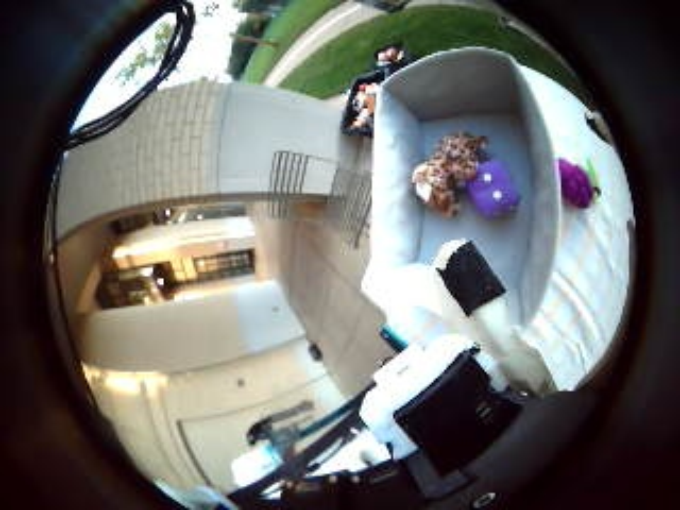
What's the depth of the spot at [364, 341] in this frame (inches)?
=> Depth: 66.5 inches.
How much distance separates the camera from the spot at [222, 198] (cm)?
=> Roughly 102.6 centimetres from the viewpoint.
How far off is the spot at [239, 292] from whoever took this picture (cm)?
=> The spot at [239, 292] sits about 363.8 centimetres away.
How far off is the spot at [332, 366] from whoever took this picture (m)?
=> That's 2.397 metres.
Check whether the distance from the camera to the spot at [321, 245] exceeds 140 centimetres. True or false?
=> true
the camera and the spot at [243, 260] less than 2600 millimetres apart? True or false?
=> false
